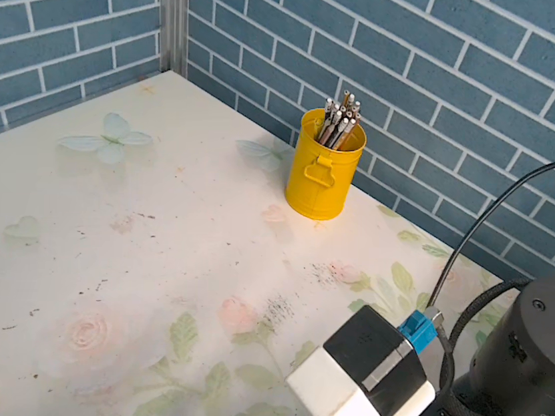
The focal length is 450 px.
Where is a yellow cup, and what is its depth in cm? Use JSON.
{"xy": [324, 169], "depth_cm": 59.4}
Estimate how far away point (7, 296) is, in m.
0.45
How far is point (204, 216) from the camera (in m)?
0.59
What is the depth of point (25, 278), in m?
0.47
